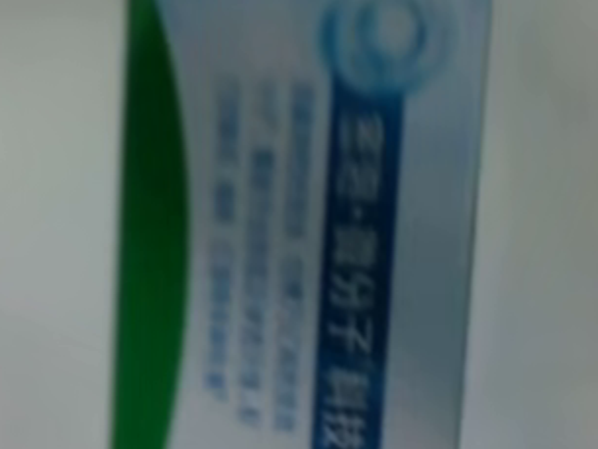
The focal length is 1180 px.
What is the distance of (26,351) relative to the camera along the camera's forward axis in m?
0.21

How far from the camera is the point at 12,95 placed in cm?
20.7

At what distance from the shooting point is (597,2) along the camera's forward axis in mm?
190

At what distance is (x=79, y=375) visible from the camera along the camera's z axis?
0.694 ft

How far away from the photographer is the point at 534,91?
19.4 cm

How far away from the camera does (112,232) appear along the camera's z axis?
0.21 meters

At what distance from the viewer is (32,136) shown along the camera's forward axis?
20.7 cm

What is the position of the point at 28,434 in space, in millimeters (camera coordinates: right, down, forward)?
(-49, 38, 214)

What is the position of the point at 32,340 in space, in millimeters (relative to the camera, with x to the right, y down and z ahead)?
(-48, 21, 212)

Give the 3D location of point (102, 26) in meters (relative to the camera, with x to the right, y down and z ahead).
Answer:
(-0.034, -0.034, 0.203)

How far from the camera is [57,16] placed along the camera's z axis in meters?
0.20

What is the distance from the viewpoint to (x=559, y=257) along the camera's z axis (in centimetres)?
19.6

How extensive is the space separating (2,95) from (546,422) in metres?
0.11
